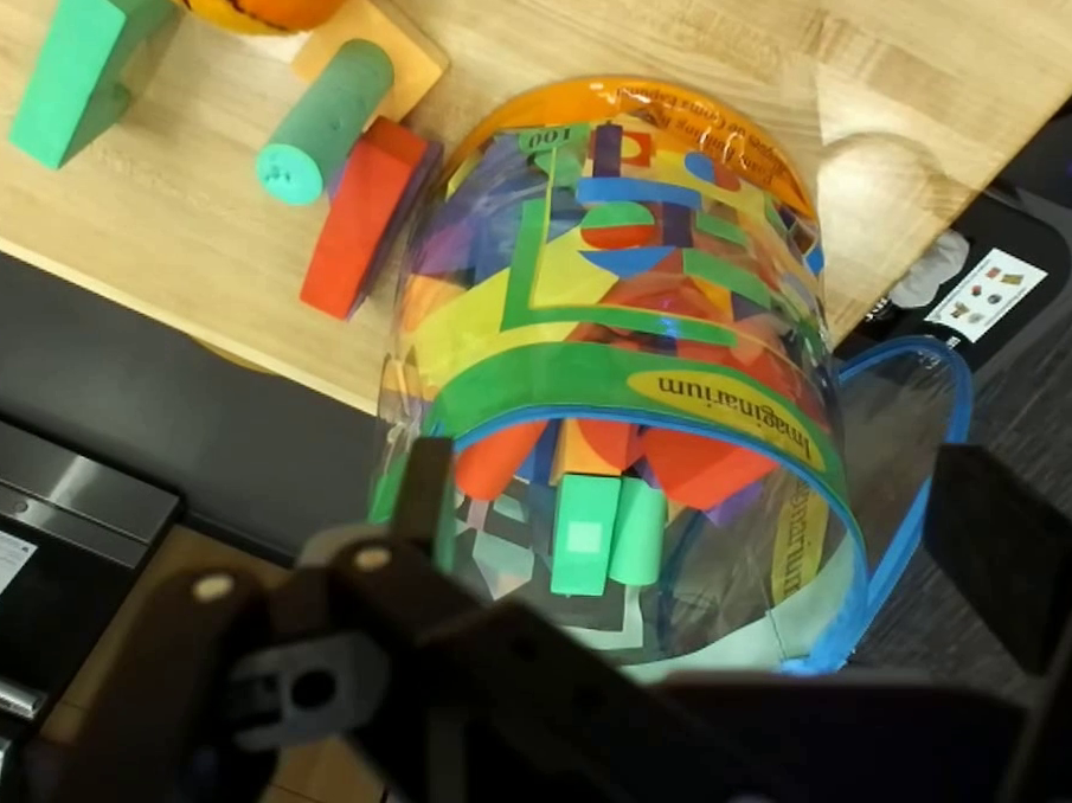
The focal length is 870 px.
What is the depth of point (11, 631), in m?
2.241
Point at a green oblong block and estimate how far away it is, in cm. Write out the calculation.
Position in the image: (305, 153)
Endpoints: (299, 101), (354, 142)
Apparent size = √((354 - 299)² + (142 - 101)²) = 69 px
Physical size ≈ 3.6 cm
Depth = focal length × physical size / apparent size = 870 × 3.6 / 69 = 45.4 cm
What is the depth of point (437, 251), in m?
0.498
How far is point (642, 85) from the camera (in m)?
0.540
